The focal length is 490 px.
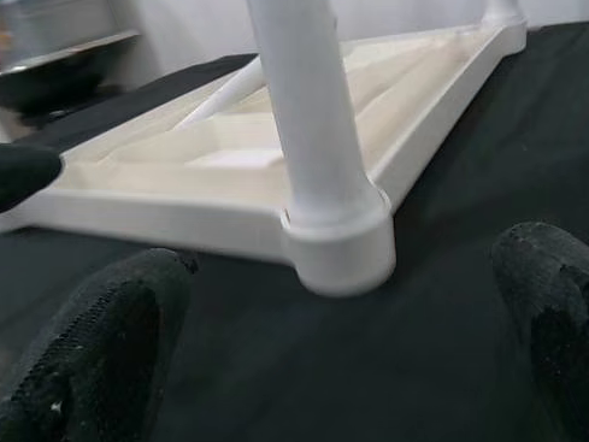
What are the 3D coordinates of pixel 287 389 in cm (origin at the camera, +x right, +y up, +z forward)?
(-0.3, -7.0, 20.6)

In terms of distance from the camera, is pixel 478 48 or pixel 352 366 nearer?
pixel 352 366

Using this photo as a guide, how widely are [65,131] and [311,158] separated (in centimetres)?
59.6

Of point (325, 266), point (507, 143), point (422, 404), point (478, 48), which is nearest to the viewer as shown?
point (422, 404)

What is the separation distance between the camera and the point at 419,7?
805mm

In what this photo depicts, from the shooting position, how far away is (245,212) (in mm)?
290

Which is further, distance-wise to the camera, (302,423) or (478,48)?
(478,48)

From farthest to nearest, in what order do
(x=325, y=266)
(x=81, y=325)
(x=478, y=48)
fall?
1. (x=478, y=48)
2. (x=325, y=266)
3. (x=81, y=325)

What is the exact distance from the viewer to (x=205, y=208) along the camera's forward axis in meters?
0.308

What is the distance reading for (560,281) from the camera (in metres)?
0.076

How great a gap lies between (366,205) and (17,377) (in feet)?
0.665

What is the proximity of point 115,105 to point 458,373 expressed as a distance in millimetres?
754

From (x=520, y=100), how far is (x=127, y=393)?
0.470 m

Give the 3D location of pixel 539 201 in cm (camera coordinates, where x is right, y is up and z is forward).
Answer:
(15.1, 1.2, 29.9)

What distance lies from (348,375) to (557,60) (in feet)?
1.628

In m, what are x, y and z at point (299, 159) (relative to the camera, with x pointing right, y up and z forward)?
(0.002, 0.029, 0.233)

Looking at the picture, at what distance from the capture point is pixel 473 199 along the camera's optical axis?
1.034ft

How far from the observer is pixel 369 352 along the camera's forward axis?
0.218 m

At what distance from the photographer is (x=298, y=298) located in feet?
0.859

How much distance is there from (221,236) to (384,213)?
0.355 ft

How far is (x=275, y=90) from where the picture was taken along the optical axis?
0.219 metres

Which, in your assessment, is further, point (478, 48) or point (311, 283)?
point (478, 48)

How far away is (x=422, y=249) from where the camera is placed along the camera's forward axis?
0.913ft
